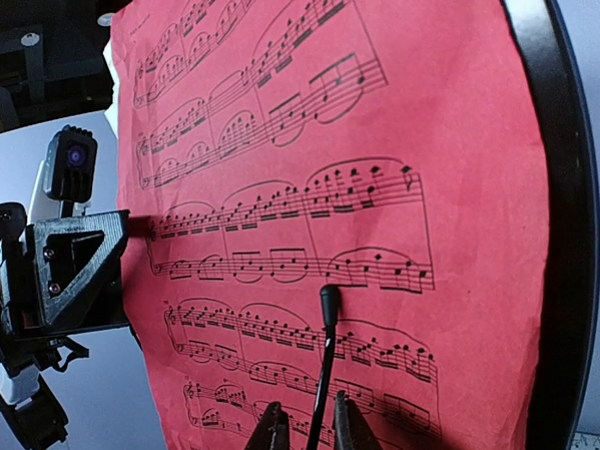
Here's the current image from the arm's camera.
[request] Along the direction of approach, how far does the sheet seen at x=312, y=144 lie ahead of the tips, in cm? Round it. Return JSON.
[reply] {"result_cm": 3}
